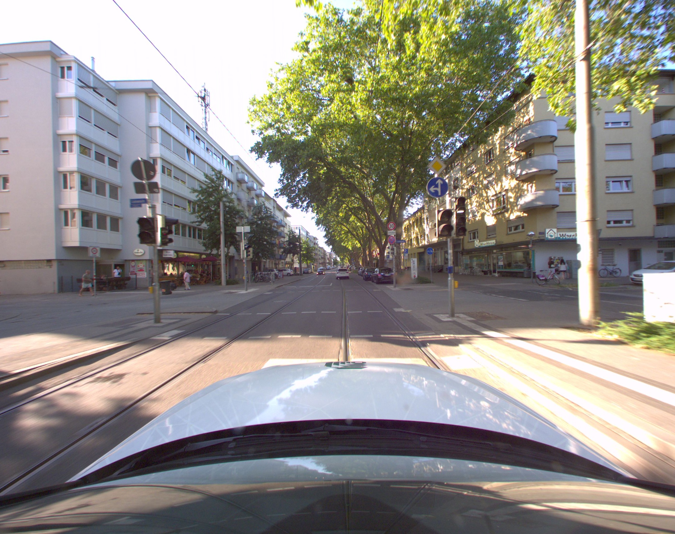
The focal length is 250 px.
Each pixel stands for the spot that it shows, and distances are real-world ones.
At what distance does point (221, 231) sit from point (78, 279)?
35.8 ft

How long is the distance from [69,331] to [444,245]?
40.5 m

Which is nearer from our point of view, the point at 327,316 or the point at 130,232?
the point at 327,316

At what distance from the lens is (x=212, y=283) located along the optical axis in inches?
1095

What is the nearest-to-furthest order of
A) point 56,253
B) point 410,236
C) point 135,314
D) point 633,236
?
1. point 135,314
2. point 56,253
3. point 633,236
4. point 410,236

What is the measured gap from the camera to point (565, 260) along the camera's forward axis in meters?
18.9

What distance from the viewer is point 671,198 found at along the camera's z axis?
65.9ft

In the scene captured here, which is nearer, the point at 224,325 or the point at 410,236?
the point at 224,325

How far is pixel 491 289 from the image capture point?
1502 cm

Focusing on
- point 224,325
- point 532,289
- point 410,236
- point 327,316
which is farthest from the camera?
point 410,236

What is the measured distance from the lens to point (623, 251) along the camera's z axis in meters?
20.8

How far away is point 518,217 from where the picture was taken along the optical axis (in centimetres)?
2327

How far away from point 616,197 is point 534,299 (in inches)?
760

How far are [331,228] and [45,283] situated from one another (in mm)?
45969

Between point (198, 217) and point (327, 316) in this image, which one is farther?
point (198, 217)

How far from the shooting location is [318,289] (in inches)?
723

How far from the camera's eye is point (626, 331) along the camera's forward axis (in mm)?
4428

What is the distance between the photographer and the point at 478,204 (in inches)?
1172

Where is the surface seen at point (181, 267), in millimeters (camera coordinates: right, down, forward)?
(-17004, 235, 26652)

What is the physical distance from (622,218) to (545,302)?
20.2 m

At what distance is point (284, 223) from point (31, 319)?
184 feet

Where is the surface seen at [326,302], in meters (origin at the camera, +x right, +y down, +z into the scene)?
(-0.68, 1.61, 11.22)

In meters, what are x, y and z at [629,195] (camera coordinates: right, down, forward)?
(23.64, -5.65, 20.78)
